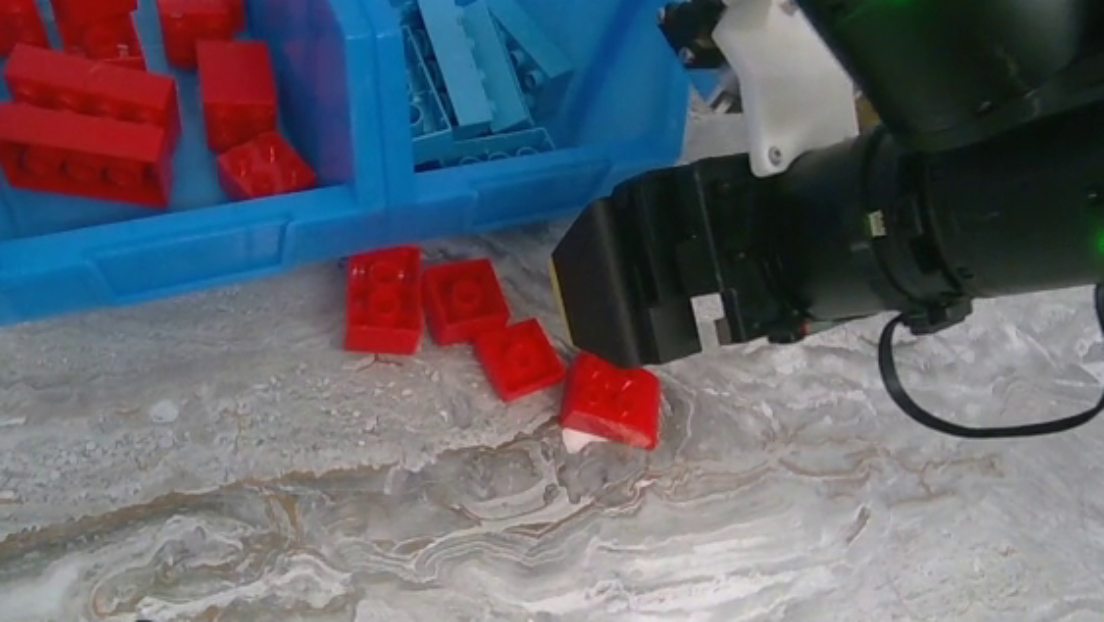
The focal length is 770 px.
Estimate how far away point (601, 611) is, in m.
0.33
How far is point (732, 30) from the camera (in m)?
0.25
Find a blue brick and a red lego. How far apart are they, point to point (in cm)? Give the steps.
Blue brick: at (442, 12), depth: about 36.0 cm
Red lego: at (385, 301), depth: about 33.6 cm
Difference across the image: about 14.0 cm
Depth difference = 36.0 - 33.6 = 2.4 cm
Total distance = sqrt(difference across the image^2 + depth difference^2) = sqrt(14.0^2 + 2.4^2) = 14.2 cm
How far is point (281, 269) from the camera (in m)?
0.33
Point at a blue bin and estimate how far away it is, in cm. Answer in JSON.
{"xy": [36, 256], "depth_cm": 26.7}
